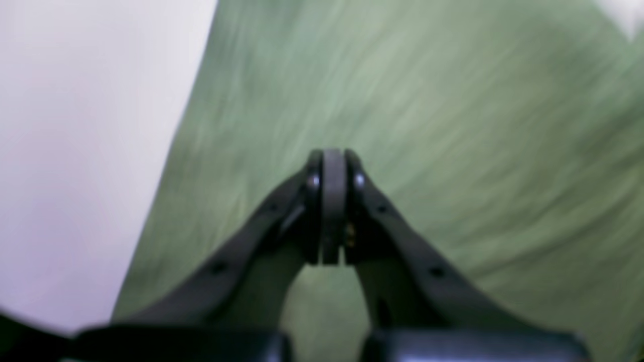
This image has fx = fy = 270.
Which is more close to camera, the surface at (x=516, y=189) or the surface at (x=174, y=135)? the surface at (x=174, y=135)
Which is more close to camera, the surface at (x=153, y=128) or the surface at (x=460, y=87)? the surface at (x=153, y=128)
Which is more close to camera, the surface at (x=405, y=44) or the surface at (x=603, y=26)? the surface at (x=405, y=44)
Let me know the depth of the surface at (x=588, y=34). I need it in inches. 9.4 inches
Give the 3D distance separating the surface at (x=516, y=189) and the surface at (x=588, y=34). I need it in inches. 6.1 inches
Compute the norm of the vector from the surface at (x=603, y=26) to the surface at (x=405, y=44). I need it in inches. 8.1 inches
